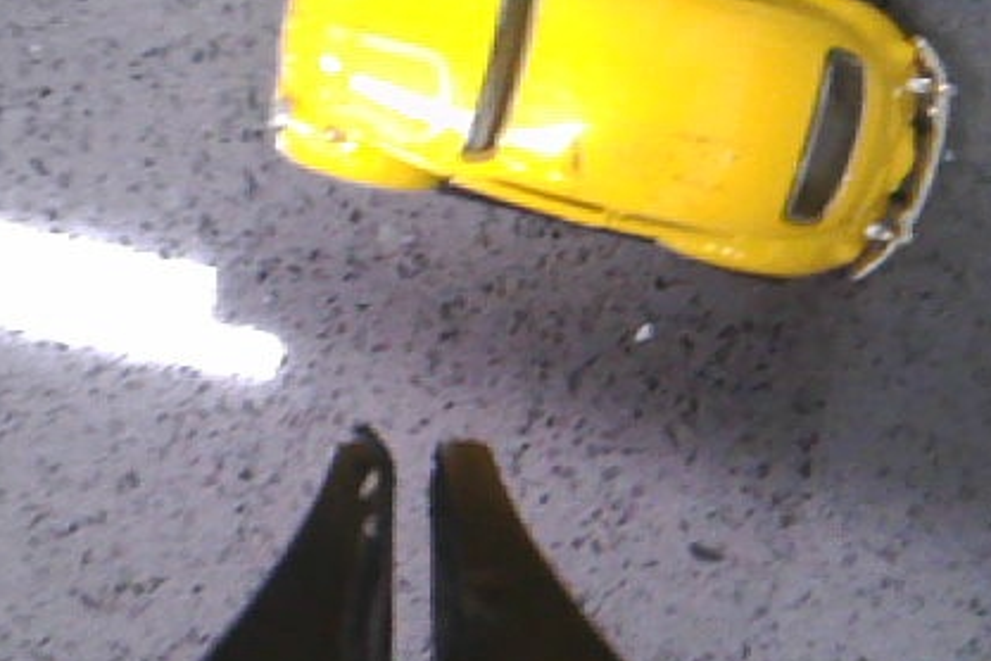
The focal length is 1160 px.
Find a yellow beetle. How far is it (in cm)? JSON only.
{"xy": [742, 120], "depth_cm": 17.3}
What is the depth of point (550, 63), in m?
0.17
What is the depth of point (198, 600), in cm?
22.2
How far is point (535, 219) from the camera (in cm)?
21.4
